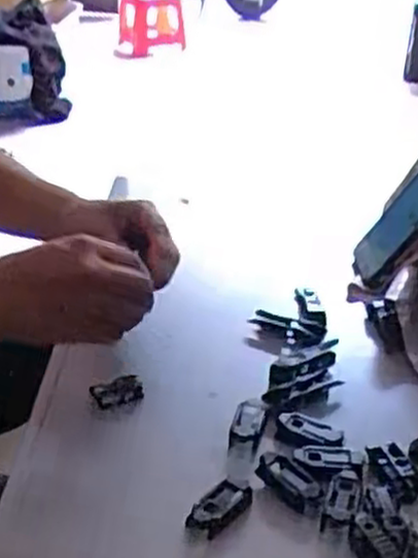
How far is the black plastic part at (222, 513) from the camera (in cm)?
49.6
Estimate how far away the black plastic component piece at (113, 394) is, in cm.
59.6
